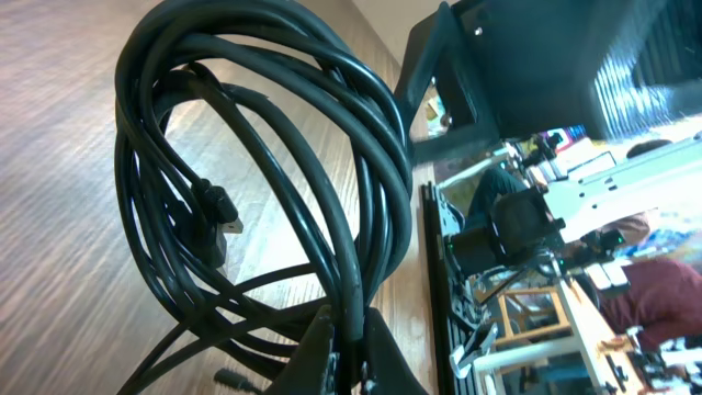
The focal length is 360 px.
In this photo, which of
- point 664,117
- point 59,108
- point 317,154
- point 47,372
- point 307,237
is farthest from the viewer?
point 317,154

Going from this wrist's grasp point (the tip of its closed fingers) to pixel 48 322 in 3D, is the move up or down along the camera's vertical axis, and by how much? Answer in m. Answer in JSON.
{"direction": "down", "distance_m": 0.020}

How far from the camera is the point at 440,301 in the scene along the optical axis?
1.464 ft

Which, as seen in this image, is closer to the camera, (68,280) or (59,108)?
(68,280)

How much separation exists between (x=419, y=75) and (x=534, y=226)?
35.3 centimetres

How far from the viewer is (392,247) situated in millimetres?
89

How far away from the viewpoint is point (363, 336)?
2.98 inches

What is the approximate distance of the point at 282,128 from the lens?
0.074 metres

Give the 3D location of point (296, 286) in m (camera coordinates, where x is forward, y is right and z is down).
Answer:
(0.281, -0.043, 0.070)

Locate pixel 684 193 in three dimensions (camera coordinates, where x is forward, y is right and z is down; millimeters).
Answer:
(368, 349, -5)

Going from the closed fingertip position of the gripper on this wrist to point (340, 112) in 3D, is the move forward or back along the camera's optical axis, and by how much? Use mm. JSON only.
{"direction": "back", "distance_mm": 18}

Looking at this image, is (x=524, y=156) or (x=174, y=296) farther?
(x=524, y=156)

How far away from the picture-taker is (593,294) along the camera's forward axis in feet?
5.475

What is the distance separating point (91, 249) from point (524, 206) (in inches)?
17.08

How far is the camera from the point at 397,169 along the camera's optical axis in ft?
0.277

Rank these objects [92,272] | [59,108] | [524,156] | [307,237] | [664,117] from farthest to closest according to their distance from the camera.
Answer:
[524,156], [59,108], [92,272], [664,117], [307,237]

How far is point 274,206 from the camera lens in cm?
30.1

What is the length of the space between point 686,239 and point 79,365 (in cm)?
344.6

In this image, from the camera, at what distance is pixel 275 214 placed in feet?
0.977

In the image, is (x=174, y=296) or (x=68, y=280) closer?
(x=174, y=296)

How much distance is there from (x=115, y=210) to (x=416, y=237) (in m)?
0.379

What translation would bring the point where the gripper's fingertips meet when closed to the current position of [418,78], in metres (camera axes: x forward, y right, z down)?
(0.043, 0.027, -0.080)

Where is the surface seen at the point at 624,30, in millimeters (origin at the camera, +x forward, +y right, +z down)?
(91, 71, -44)

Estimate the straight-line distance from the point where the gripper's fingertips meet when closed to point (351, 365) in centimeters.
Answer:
1.7

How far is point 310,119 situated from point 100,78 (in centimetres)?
21.9

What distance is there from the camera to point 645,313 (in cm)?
207.9

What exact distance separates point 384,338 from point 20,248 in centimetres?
17.7
